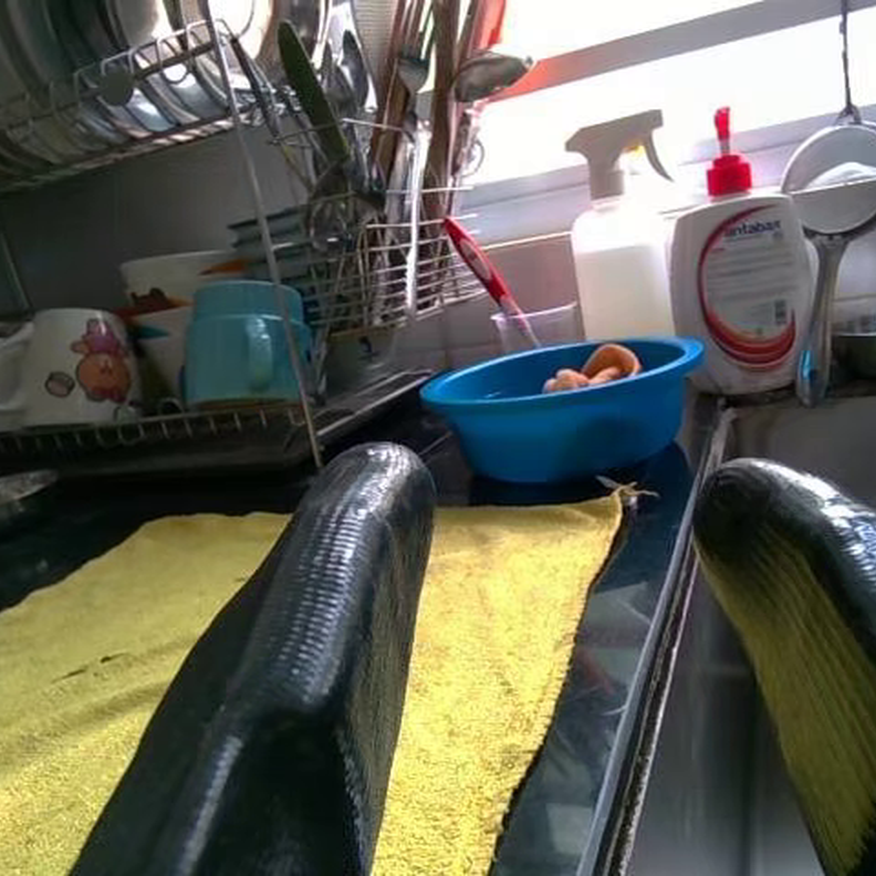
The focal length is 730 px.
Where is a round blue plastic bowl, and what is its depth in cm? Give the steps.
Pixel: (646, 402)
Opposite edges: (455, 430), (684, 392)
Size in the image = sqrt((684 - 455)**2 + (430 - 392)**2) = 232 px
True size ~ 12.6 cm
Depth = focal length * true size / size in the image = 730 * 12.6 / 232 = 39.6 cm
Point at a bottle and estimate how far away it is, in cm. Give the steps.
Pixel: (743, 278)
Opposite edges: (741, 157), (741, 393)
Size in the image = 393 - 157 = 236 px
True size ~ 15.9 cm
Depth = focal length * true size / size in the image = 730 * 15.9 / 236 = 49.2 cm
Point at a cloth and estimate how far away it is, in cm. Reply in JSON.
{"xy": [50, 692], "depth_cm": 26.5}
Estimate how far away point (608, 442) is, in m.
0.38
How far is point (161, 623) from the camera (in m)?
0.31
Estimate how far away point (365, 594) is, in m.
0.07
